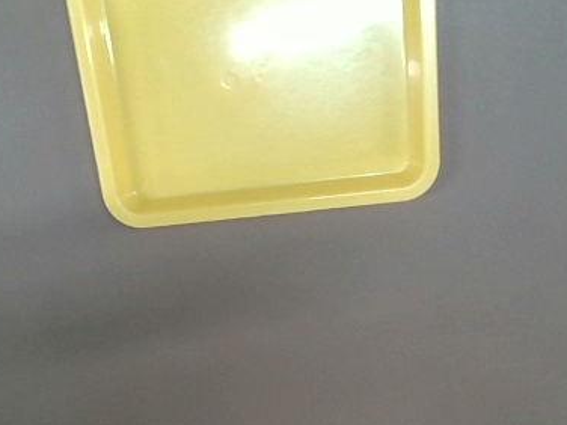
distance from camera to pixel x=220, y=171? (in inches) Answer: ~23.7 in.
Check whether the distance from the camera to pixel x=409, y=261 is below 18 in. (yes/no) Answer: No.
I'd like to know the distance between pixel x=306, y=45 and pixel x=220, y=171. (in inches) Answer: ~5.8 in.
distance camera pixel x=119, y=243
(in inches) Answer: ~24.2 in.
Estimate the distance that separates pixel x=561, y=112 and pixel x=367, y=122. (in inches) Answer: ~7.6 in.
Now find how far pixel x=409, y=261 is from pixel x=76, y=29. (in inches) Answer: ~15.7 in.
i need the depth for pixel x=561, y=112
(in inches) Answer: ~23.2 in.
Find the depth of pixel x=76, y=29. (in inches) Answer: ~21.6 in.
